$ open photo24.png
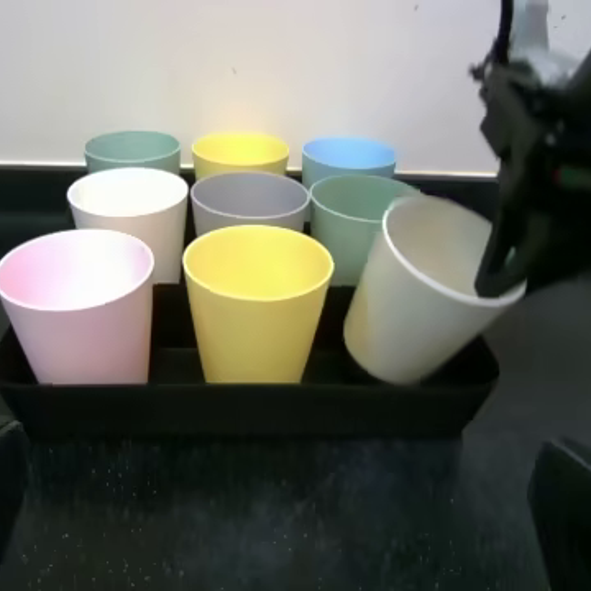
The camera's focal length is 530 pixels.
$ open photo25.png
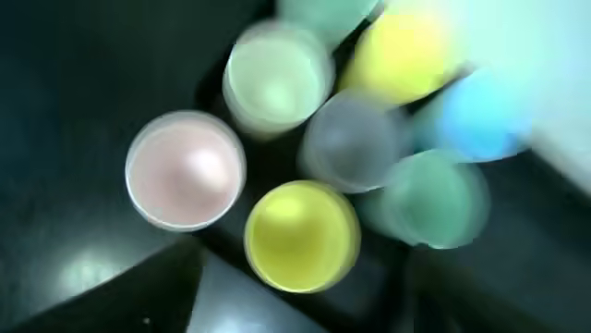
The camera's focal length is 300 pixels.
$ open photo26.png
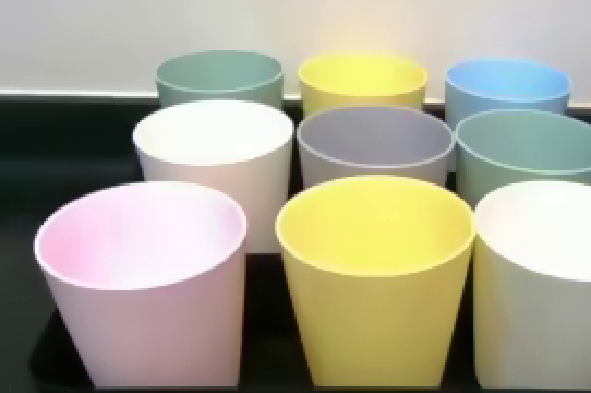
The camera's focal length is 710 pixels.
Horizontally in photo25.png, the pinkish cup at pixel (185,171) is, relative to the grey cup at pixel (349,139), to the left.
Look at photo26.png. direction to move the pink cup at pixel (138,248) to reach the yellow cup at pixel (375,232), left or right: right
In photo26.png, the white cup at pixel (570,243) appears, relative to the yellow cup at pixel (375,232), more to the right.
